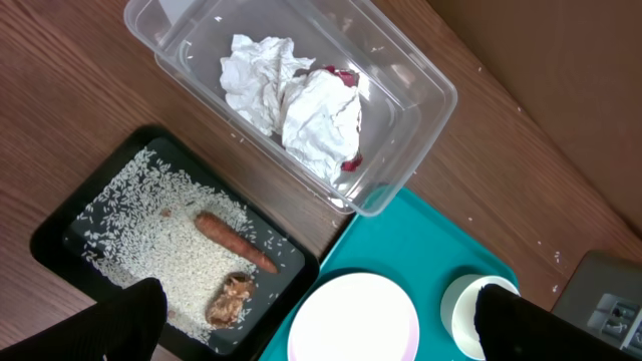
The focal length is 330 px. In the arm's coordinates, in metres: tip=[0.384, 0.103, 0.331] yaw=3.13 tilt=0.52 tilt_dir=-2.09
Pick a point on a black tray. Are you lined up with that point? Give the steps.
Black tray: pixel (56, 240)
Where the gripper would land: (250, 205)
Offset right in the image ~ -0.213 m
Offset up in the image ~ -0.037 m
Image right, in the arm's axes = (cos(yaw), sin(yaw)) = (cos(3.13), sin(3.13)) = (-1.000, 0.012)
Image up, in the arm's axes = (-sin(yaw), cos(yaw)) = (-0.012, -1.000)
Move = offset right * image right + offset up * image up = -0.213 * (-1.000, 0.012) + (-0.037) * (-0.012, -1.000) = (0.213, 0.034) m
Target = tip + move = (0.384, 0.103) + (0.213, 0.034) = (0.597, 0.137) m
Length of the move = sqrt(0.213**2 + 0.034**2) = 0.216 m
Lined up (within 0.02 m)? 0.216 >= 0.02, so no
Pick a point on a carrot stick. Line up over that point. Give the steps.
Carrot stick: pixel (213, 227)
Where the gripper would land: (250, 205)
Offset right in the image ~ -0.044 m
Offset up in the image ~ -0.023 m
Image right, in the arm's axes = (cos(yaw), sin(yaw)) = (cos(3.13), sin(3.13)) = (-1.000, 0.012)
Image up, in the arm's axes = (-sin(yaw), cos(yaw)) = (-0.012, -1.000)
Move = offset right * image right + offset up * image up = -0.044 * (-1.000, 0.012) + (-0.023) * (-0.012, -1.000) = (0.044, 0.022) m
Target = tip + move = (0.384, 0.103) + (0.044, 0.022) = (0.428, 0.125) m
Length of the move = sqrt(0.044**2 + 0.022**2) = 0.049 m
Lined up to begin with (within 0.02 m)? 0.049 >= 0.02, so no
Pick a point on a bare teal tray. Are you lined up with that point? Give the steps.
Bare teal tray: pixel (404, 245)
Where the gripper would land: (250, 205)
Offset right in the image ~ 0.220 m
Offset up in the image ~ -0.058 m
Image right, in the arm's axes = (cos(yaw), sin(yaw)) = (cos(3.13), sin(3.13)) = (-1.000, 0.012)
Image up, in the arm's axes = (-sin(yaw), cos(yaw)) = (-0.012, -1.000)
Move = offset right * image right + offset up * image up = 0.220 * (-1.000, 0.012) + (-0.058) * (-0.012, -1.000) = (-0.219, 0.061) m
Target = tip + move = (0.384, 0.103) + (-0.219, 0.061) = (0.165, 0.164) m
Length of the move = sqrt((-0.219)**2 + 0.061**2) = 0.227 m
Lined up (within 0.02 m)? 0.227 >= 0.02, so no
